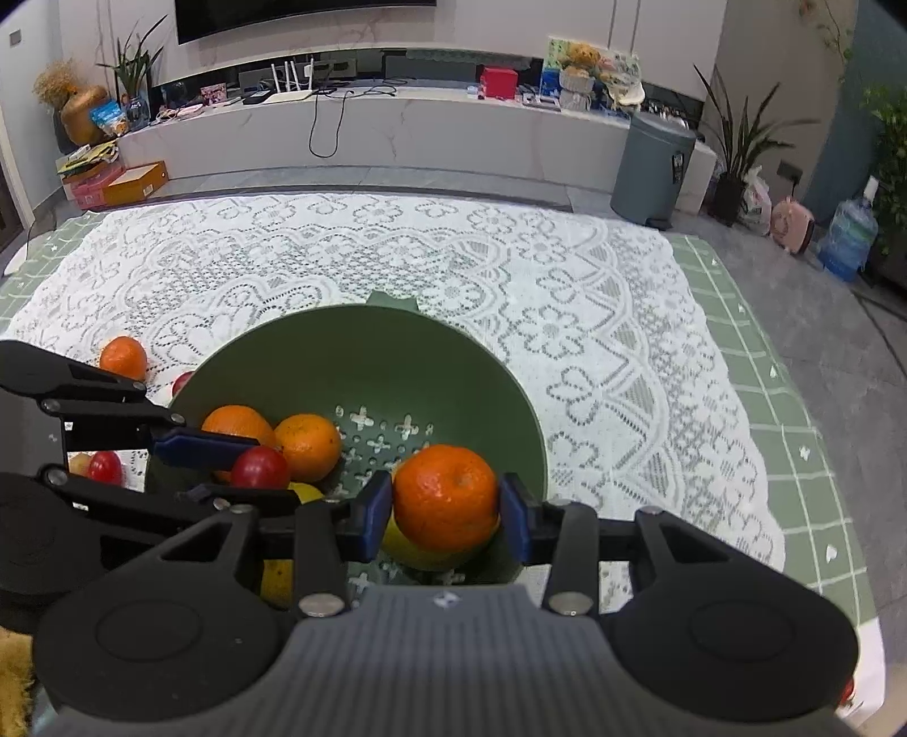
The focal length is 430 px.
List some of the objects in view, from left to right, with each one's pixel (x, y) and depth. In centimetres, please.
yellow fruit: [276, 587]; 16.3 cm
green plastic basket: [395, 380]; 27.3 cm
red box: [500, 83]; 137.1 cm
gray trash can: [658, 151]; 116.7 cm
potted green plant: [741, 145]; 127.9 cm

